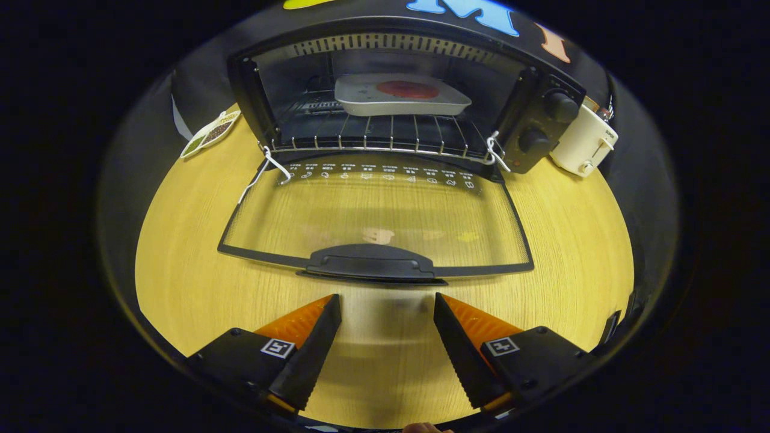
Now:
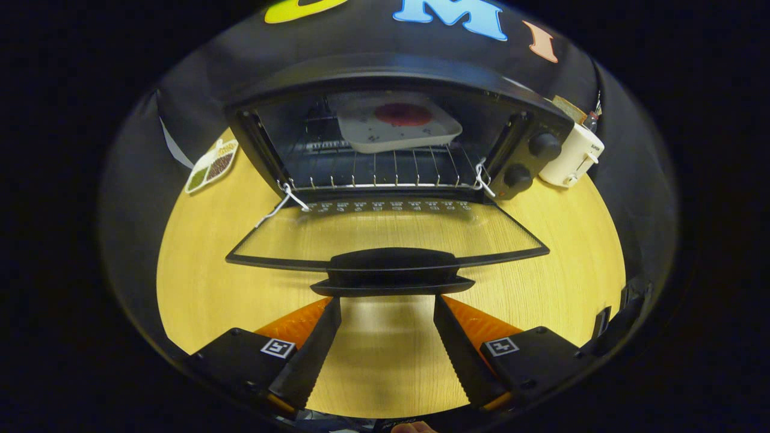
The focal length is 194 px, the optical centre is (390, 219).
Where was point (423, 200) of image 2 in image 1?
[422, 167]
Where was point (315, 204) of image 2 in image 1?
[301, 162]
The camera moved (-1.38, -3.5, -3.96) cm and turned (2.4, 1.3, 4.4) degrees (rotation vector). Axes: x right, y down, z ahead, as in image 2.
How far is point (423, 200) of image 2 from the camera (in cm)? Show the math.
In image 1: (422, 167)
Lens distortion: too large to triangulate
Estimated depth ≈ 24.1 cm
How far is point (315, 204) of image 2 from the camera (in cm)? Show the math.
In image 1: (301, 162)
Lens distortion: too large to triangulate
Estimated depth ≈ 23.1 cm
